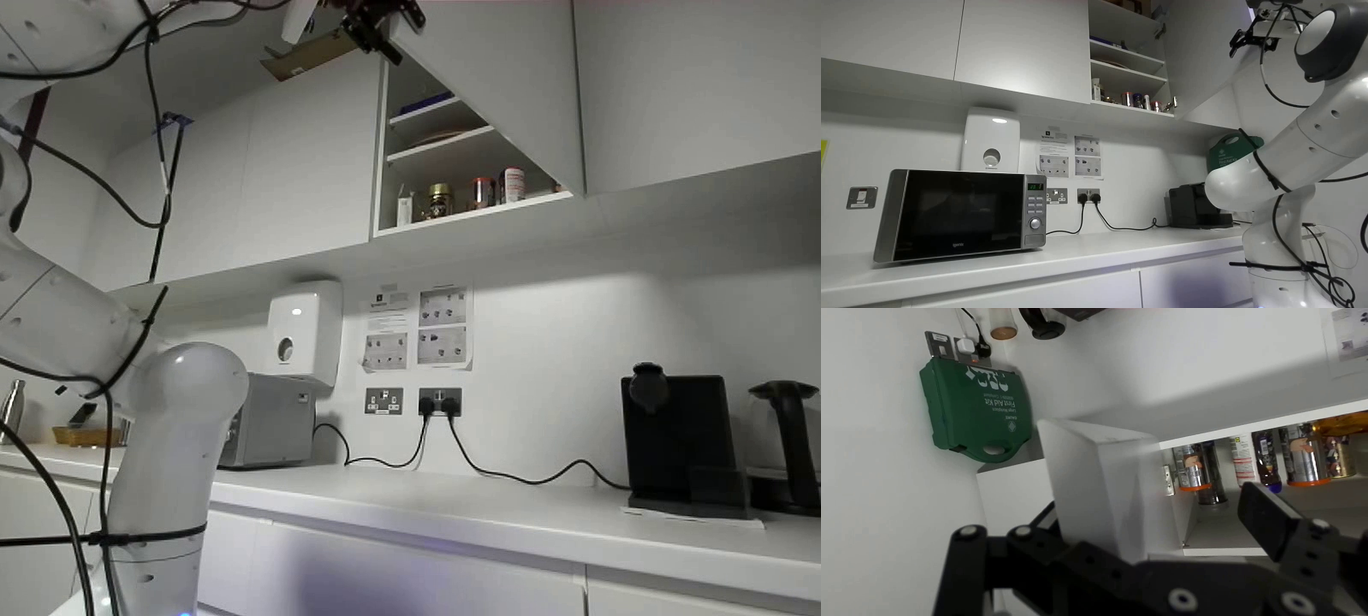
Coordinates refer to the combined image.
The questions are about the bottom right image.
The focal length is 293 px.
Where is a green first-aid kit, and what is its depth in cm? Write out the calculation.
Position in the image: (979, 410)
Edges: (927, 402), (1032, 424)
Size in the image = sqrt((1032 - 927)^2 + (424 - 402)^2) = 107 px
True size: about 35.8 cm
Distance from the camera = focal length * true size / size in the image = 293 * 35.8 / 107 = 98.0 cm
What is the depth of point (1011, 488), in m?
0.893
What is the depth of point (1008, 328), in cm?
109.7
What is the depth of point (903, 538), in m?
0.756
